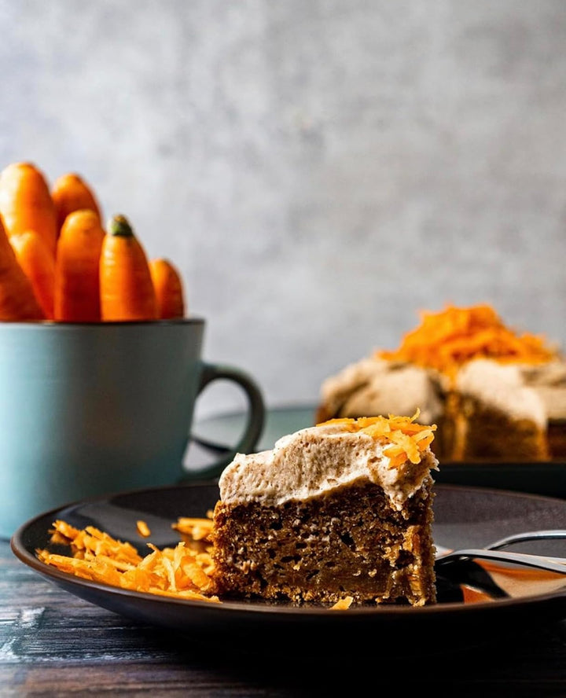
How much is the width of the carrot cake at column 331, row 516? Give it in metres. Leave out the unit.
0.071
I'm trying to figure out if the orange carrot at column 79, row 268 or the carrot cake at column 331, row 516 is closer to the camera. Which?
carrot cake
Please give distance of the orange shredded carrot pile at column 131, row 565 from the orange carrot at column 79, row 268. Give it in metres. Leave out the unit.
0.145
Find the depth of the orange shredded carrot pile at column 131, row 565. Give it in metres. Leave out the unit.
0.432
